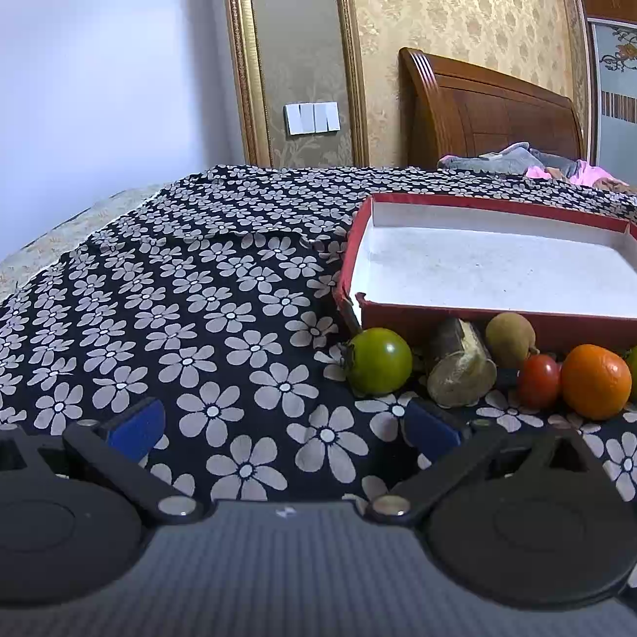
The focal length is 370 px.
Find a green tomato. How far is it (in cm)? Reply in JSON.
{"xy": [379, 361], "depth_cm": 16.5}
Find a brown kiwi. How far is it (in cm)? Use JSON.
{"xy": [508, 338], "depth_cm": 15.2}
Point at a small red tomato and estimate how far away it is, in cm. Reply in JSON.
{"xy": [538, 382], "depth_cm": 14.3}
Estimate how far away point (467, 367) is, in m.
0.152
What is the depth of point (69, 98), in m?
0.643
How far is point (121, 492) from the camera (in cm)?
6.2
